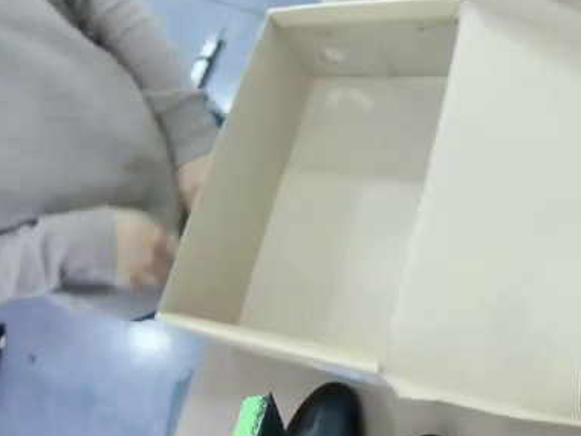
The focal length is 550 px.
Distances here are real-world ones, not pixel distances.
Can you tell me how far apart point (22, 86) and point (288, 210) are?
318 millimetres

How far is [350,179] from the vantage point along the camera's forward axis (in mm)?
573

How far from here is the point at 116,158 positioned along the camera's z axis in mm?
644

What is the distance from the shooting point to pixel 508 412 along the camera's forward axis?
332 mm

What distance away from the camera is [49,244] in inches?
20.96

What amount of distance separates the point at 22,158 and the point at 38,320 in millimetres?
1798

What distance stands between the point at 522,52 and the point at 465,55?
0.055 meters

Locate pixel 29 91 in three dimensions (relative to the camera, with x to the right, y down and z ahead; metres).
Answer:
(-0.280, -0.136, 0.540)

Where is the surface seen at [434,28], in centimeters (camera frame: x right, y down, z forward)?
(13.5, -18.3, 49.8)

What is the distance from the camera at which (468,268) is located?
1.247 ft

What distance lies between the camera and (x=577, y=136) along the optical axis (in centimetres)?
41.9

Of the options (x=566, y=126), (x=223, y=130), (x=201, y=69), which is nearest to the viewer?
(x=566, y=126)

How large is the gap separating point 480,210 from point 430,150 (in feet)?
0.540

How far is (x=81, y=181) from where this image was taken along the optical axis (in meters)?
0.608

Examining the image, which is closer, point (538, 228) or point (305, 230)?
point (538, 228)

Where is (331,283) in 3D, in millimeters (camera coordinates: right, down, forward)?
(39, 64, 538)

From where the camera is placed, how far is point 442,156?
1.317 ft

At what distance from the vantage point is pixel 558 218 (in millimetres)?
398

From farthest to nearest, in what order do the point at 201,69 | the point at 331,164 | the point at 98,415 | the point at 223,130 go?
the point at 201,69
the point at 98,415
the point at 331,164
the point at 223,130

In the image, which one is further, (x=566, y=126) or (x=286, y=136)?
(x=286, y=136)

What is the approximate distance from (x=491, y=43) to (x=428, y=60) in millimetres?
123

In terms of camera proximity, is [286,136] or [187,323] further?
[286,136]

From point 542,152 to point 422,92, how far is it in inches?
7.61
